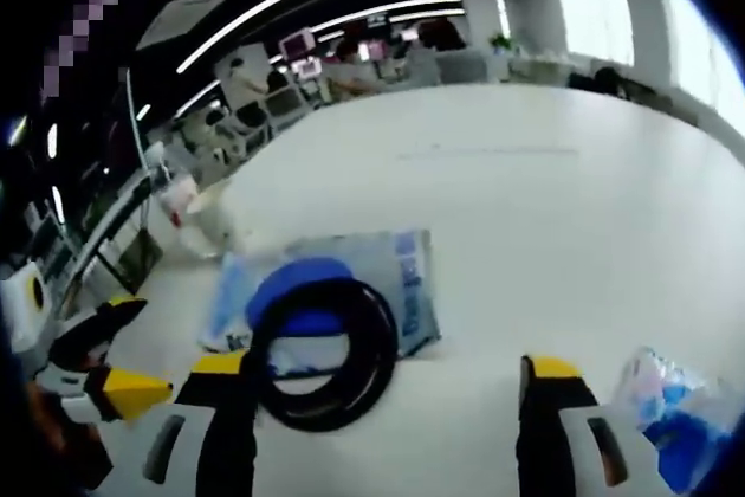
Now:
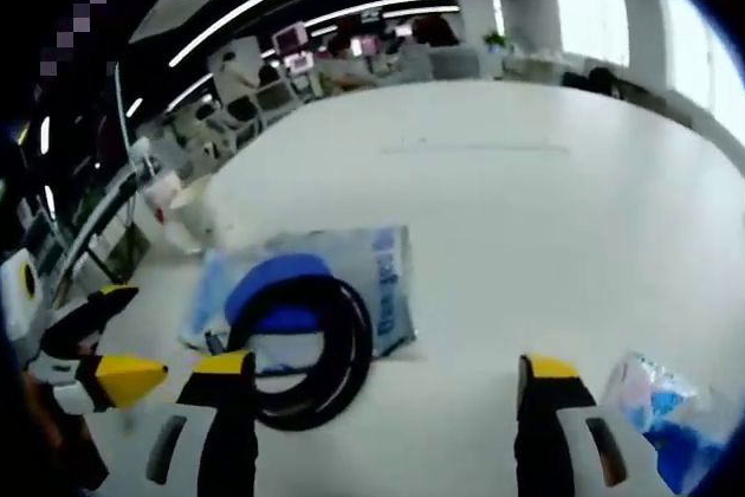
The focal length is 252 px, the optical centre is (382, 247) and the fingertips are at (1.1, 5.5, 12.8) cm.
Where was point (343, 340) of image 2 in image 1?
[368, 341]
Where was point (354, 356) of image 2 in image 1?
[379, 357]
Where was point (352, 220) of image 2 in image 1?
[370, 225]
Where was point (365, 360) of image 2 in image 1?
[391, 359]
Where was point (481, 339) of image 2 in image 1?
[502, 338]
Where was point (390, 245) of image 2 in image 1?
[413, 249]
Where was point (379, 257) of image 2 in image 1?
[402, 260]
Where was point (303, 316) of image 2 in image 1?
[327, 319]
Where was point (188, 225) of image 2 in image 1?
[205, 229]
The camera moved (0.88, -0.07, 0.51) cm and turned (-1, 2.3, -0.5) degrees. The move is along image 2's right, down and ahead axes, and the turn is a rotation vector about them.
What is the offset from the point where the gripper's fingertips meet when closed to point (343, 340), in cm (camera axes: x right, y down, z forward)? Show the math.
Same point in image 1: (368, 341)
Lens distortion: too large to triangulate
Depth ≈ 14.2 cm
Right of the camera ≈ -2.4 cm
Down from the camera ≈ 5.5 cm
From the fingertips = (right, down, depth) - fingertips = (-2.4, 5.5, 14.2) - (1.1, 5.5, 12.8) = (-3.5, 0.0, 1.4) cm
Is that point where the fingertips would close? maybe
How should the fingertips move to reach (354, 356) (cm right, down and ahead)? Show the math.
Same point in image 1: (379, 357)
Lens distortion: too large to triangulate
Depth ≈ 13.5 cm
Right of the camera ≈ -1.7 cm
Down from the camera ≈ 6.3 cm
From the fingertips = (right, down, depth) - fingertips = (-1.7, 6.3, 13.5) - (1.1, 5.5, 12.8) = (-2.8, 0.8, 0.7) cm
Is that point where the fingertips would close? maybe
